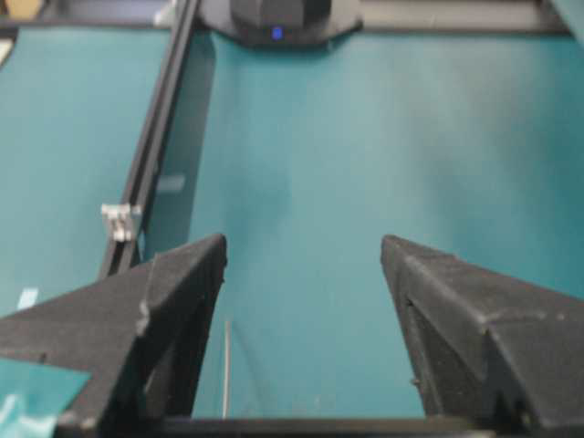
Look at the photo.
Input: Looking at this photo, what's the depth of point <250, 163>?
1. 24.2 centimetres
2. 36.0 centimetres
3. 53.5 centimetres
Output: 3
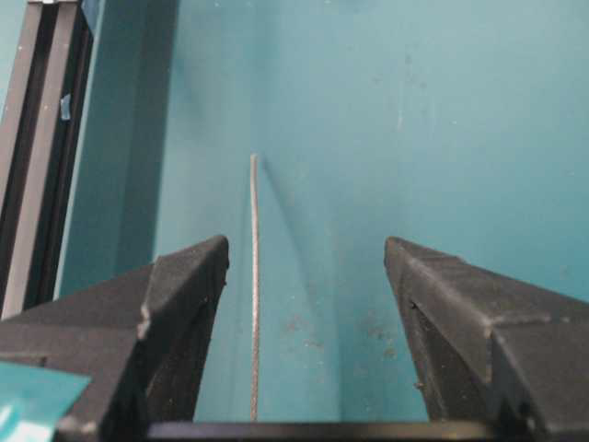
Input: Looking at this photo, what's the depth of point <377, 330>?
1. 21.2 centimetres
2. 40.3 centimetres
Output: 1
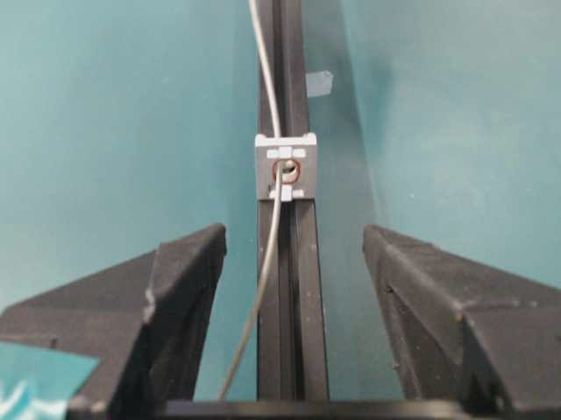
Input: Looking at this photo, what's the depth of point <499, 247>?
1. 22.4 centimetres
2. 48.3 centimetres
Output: 1
